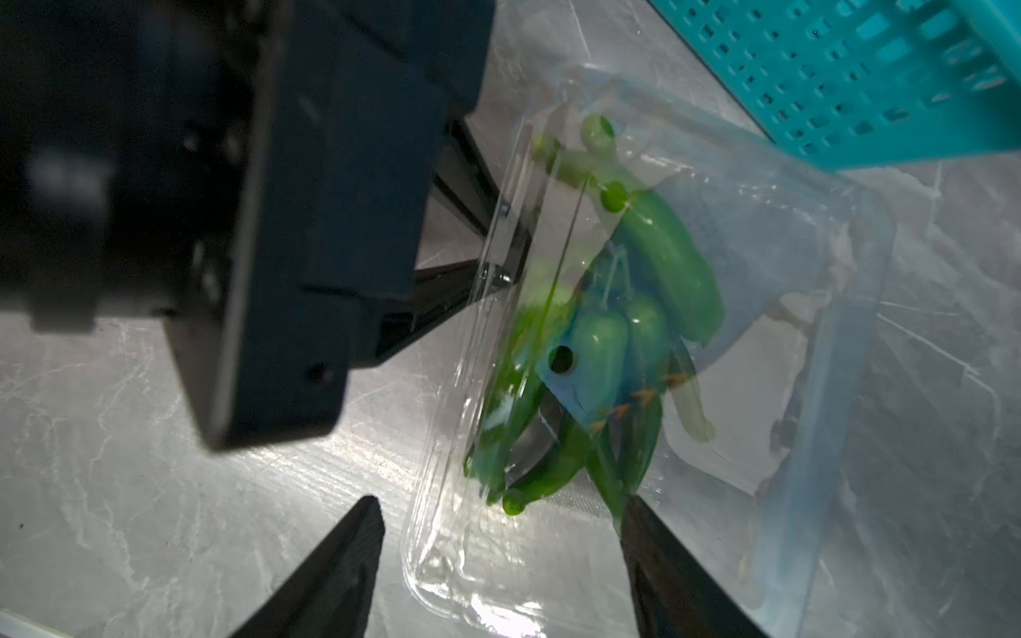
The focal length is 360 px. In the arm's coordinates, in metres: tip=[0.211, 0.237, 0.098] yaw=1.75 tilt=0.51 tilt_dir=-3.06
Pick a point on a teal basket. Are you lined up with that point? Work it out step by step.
Teal basket: pixel (870, 83)
Spot straight below the gripper: (492, 427)
Gap right in the picture ≈ 0.144 m
Gap up in the picture ≈ 0.137 m
Picture right, in the arm's axes = (cos(yaw), sin(yaw)) = (cos(1.75), sin(1.75)) = (-0.178, 0.984)
Picture up, in the arm's axes = (-sin(yaw), cos(yaw)) = (-0.984, -0.178)
Move = gap right × picture right + gap up × picture up = 0.144 × (-0.178, 0.984) + 0.137 × (-0.984, -0.178) = (-0.160, 0.117) m
Target = tip + move = (0.211, 0.237) + (-0.160, 0.117) = (0.051, 0.354) m
Length of the move = √((-0.160)² + 0.117²) = 0.198 m
Lined up (within 0.02 m)? 0.198 ≥ 0.02, so no
